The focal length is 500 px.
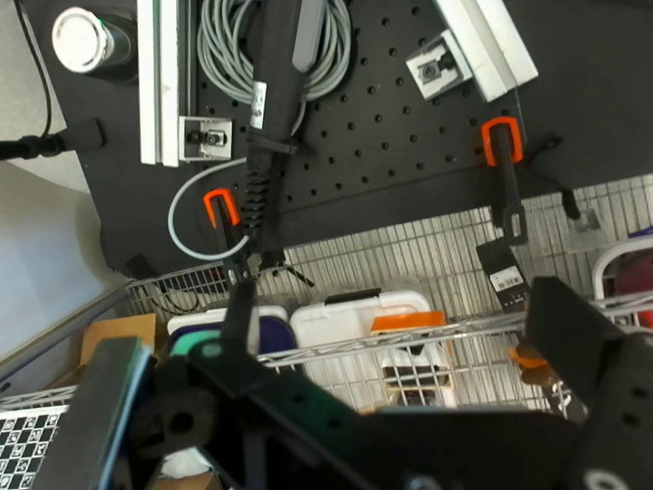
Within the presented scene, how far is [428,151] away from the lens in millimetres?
454

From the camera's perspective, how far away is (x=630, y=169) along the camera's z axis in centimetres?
43.4

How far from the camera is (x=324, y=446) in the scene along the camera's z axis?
0.077m

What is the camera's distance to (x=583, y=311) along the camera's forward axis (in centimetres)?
13.7

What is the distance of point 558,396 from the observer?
1033 millimetres

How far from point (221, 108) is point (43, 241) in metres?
0.985

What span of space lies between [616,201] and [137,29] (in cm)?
96.1

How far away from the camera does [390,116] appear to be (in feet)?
1.487

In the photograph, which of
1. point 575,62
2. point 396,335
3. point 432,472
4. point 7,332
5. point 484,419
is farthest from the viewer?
point 7,332

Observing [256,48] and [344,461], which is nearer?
[344,461]

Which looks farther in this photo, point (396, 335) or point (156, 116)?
point (396, 335)

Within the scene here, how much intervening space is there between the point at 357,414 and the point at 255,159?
1.252ft

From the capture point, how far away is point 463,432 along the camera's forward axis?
0.090m

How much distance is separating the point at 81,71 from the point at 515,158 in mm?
391

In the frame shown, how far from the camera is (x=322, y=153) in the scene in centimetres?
47.9

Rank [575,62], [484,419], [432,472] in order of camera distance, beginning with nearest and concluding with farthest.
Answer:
[432,472], [484,419], [575,62]

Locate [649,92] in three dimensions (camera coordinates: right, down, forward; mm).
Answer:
(259, -122, 413)

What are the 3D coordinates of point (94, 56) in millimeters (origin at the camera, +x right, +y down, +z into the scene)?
(-208, -169, 440)

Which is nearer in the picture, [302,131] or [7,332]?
[302,131]

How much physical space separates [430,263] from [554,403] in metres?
0.390

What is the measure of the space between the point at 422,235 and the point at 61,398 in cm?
80.2

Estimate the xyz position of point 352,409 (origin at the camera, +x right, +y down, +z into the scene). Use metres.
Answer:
(0.004, 0.028, 0.086)

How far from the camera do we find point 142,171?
0.542 m
